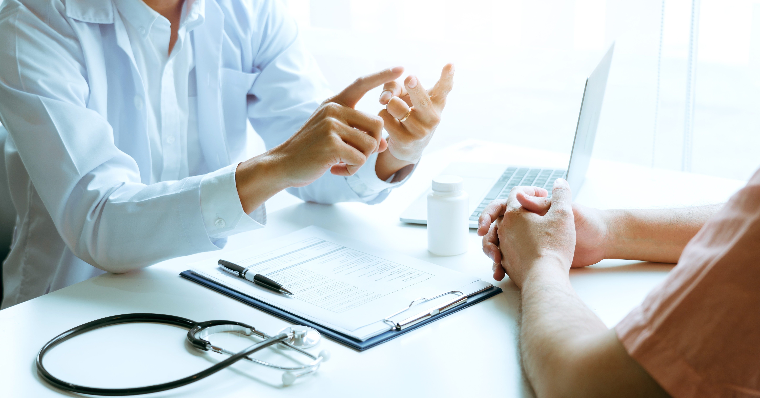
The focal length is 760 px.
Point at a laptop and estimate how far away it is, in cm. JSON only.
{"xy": [516, 175], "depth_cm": 113.3}
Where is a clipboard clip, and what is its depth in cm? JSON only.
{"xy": [427, 311], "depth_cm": 72.2}
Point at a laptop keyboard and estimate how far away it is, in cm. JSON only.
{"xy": [518, 180], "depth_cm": 111.0}
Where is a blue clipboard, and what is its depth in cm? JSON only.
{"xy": [330, 331], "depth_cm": 70.0}
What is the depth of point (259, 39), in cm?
113.9
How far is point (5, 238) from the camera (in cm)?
103.0
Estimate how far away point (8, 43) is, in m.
0.87
